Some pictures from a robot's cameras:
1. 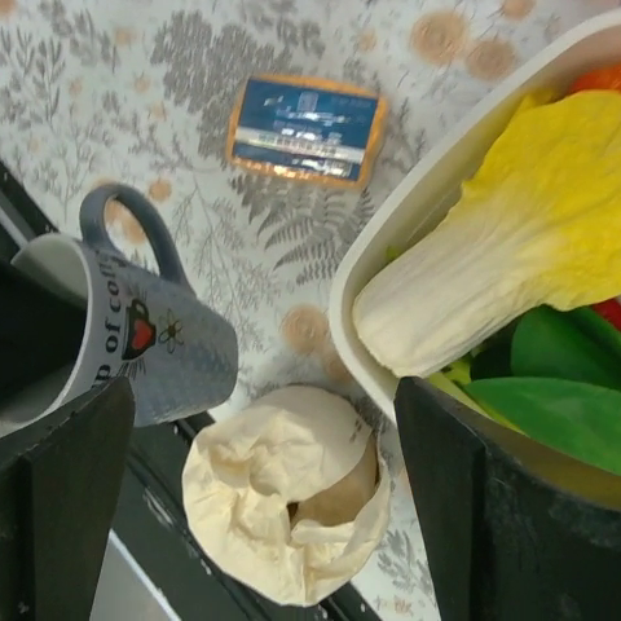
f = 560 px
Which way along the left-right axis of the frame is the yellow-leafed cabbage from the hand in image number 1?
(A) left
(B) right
B
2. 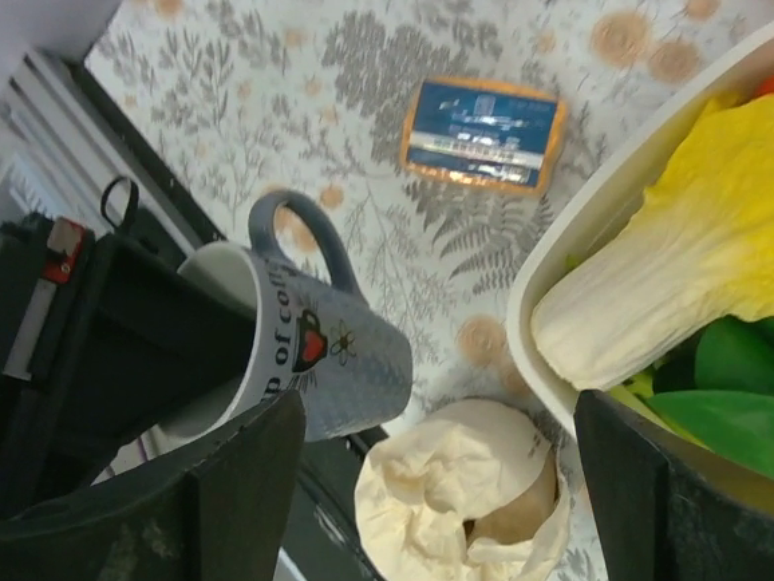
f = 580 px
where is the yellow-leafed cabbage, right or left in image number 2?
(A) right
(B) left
A
